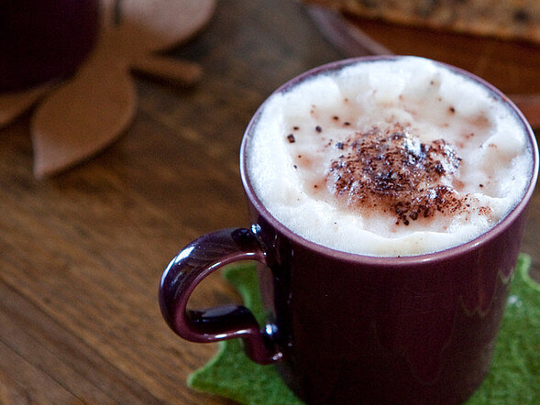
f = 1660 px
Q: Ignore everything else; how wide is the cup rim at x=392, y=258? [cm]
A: I'd say 7.8 cm.
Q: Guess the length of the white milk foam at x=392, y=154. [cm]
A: I'd say 8.0 cm.
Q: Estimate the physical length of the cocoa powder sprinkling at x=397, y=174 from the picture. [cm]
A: close to 3.9 cm
